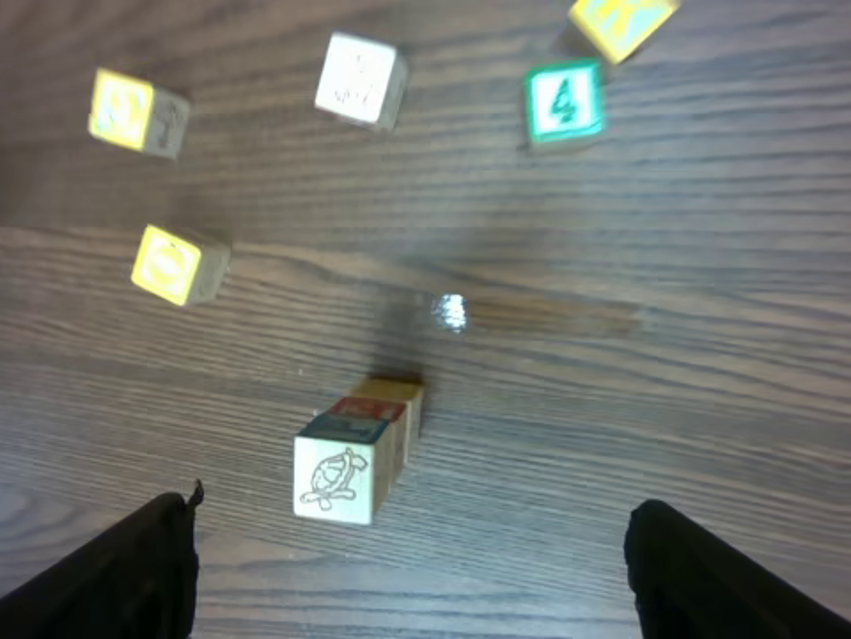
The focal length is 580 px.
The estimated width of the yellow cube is 0.041 metres.
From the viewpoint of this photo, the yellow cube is 0.271 metres away.
